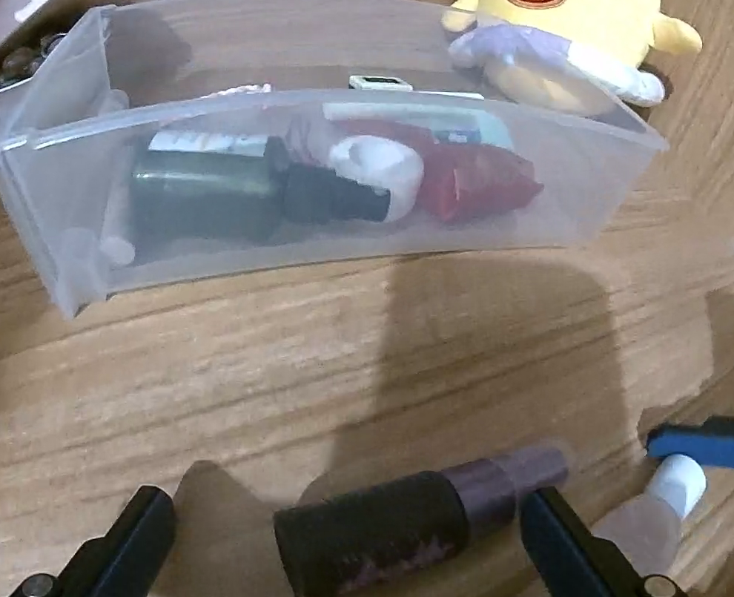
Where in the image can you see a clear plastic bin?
[607,183]

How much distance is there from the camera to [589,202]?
193 mm

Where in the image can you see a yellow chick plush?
[569,27]

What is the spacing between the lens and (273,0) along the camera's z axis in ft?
0.704

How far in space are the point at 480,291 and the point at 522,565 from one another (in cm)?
10.9

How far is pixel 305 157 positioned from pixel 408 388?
0.269 feet

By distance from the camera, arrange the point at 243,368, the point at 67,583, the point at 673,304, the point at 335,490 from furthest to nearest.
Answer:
the point at 673,304 > the point at 243,368 > the point at 335,490 > the point at 67,583

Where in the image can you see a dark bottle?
[213,183]

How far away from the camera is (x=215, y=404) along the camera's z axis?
0.135 m

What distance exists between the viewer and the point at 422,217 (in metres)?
0.175

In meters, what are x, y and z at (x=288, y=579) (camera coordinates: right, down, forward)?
(-0.021, 0.075, 0.104)

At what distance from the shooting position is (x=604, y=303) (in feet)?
0.649

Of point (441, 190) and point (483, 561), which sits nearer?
point (483, 561)

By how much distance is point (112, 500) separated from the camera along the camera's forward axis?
0.354ft

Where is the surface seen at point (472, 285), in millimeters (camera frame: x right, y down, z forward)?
(44, -6, 188)

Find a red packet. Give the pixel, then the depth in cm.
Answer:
(481, 183), 16.7 cm

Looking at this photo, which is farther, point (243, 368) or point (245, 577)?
point (243, 368)

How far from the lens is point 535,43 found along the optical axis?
0.836ft

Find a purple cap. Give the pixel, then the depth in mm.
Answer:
(484, 493), 109 mm

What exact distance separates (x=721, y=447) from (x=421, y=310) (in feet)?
0.419

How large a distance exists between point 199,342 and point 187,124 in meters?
0.074

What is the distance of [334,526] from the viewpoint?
9.5cm
